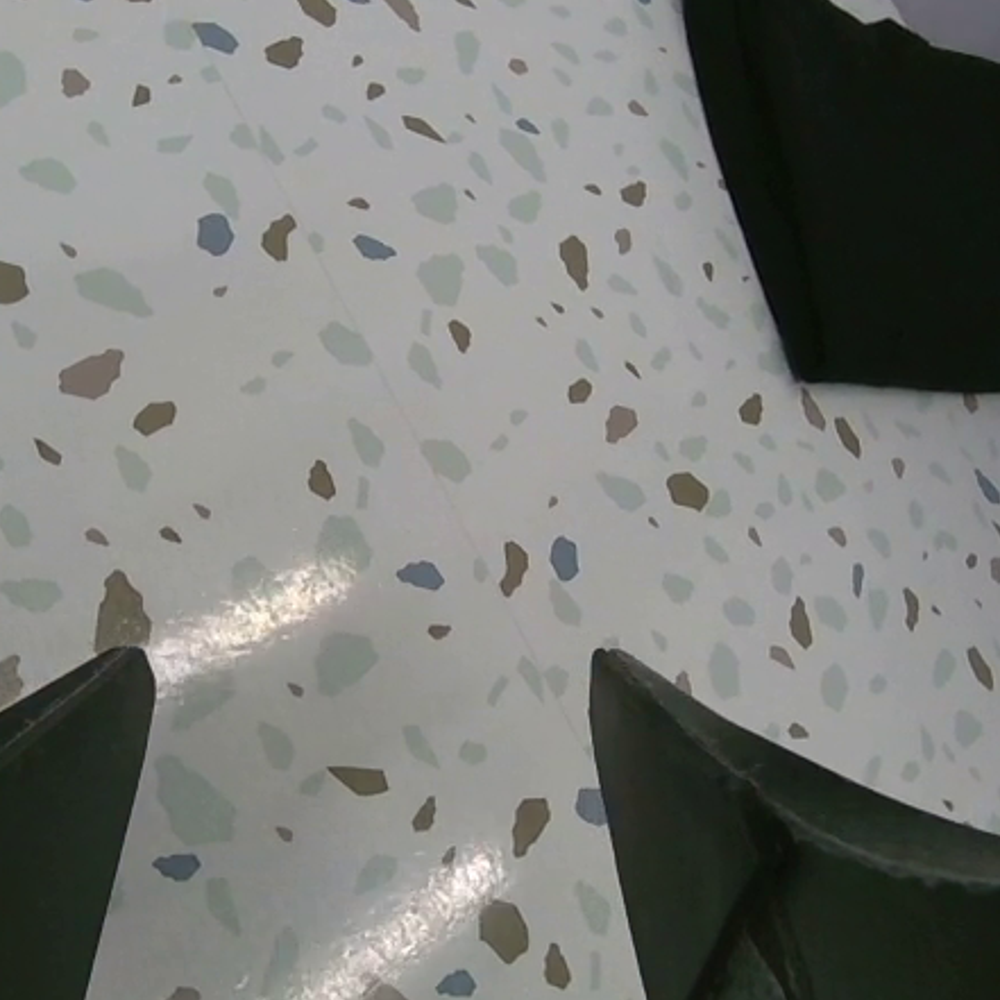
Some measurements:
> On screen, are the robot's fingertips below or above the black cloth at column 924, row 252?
below
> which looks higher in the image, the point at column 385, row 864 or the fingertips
the fingertips
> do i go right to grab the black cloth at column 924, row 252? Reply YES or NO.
YES
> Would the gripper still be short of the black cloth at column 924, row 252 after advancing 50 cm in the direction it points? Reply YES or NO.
NO
